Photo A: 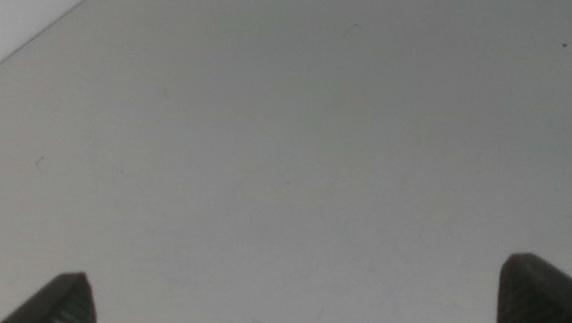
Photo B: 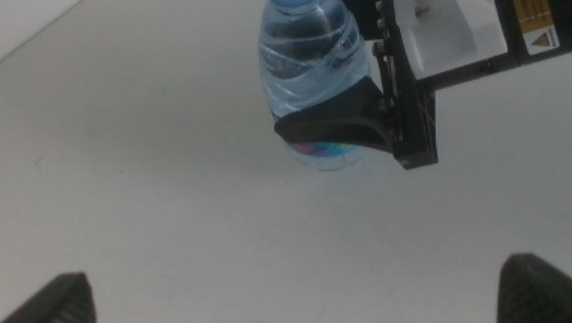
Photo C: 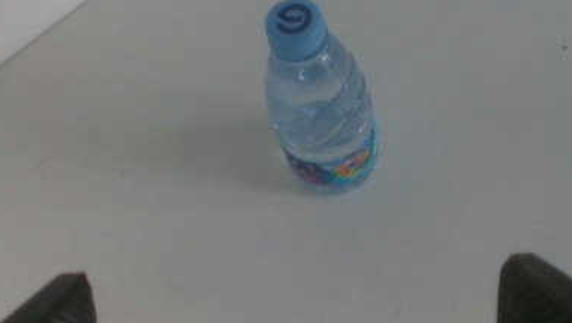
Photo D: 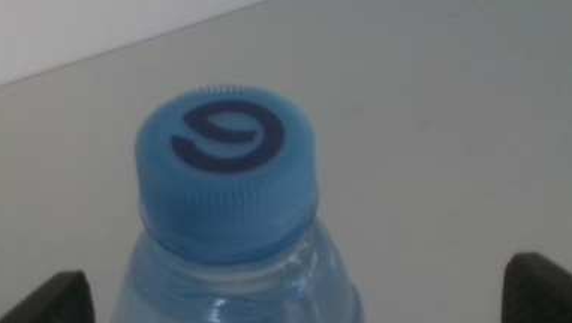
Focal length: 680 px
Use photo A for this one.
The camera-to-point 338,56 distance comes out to 53.6 centimetres.
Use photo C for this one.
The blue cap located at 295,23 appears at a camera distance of 34.7 centimetres.
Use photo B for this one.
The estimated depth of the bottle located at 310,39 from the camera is 35.3 centimetres.
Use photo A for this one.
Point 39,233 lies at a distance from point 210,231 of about 14.0 centimetres.
